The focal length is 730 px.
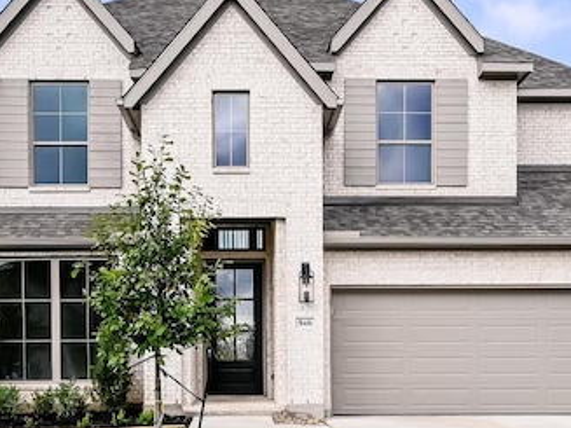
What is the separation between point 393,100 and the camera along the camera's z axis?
1444 cm

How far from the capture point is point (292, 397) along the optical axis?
12287 millimetres

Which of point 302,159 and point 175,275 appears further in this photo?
point 302,159

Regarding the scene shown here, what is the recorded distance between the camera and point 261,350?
46.3ft

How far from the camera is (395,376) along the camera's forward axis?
13012 millimetres

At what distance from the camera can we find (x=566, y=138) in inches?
608

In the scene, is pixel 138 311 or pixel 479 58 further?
pixel 479 58

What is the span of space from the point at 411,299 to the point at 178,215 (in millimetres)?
4760

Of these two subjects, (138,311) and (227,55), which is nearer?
(138,311)

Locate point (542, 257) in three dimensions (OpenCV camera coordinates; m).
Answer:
(4.57, 0.78, 12.96)

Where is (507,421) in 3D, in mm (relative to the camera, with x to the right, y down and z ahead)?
(3662, 3423, 12132)

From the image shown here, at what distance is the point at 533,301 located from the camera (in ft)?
43.0

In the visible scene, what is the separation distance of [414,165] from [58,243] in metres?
6.85

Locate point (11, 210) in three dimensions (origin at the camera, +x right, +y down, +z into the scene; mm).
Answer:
(-5154, -72, 13960)

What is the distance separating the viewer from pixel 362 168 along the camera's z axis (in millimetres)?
14276

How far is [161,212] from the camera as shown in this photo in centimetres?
953

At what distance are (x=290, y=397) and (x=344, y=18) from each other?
8.77m

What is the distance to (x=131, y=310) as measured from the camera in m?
9.33

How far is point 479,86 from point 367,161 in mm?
2671

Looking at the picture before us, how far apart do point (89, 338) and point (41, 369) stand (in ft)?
3.35

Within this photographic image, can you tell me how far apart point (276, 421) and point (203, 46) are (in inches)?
250
